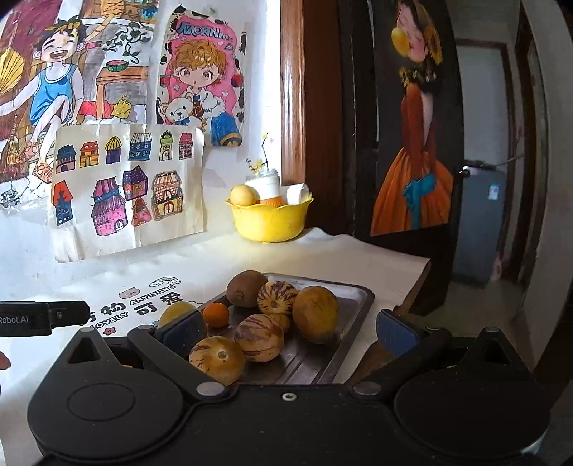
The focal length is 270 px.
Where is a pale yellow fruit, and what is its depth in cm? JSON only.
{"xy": [244, 195], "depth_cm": 55.9}
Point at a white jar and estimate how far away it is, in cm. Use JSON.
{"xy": [267, 185], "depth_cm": 59.1}
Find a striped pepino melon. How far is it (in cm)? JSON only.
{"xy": [278, 298], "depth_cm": 31.2}
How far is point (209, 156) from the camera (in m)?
0.609
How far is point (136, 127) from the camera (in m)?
0.439
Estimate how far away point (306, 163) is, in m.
0.689
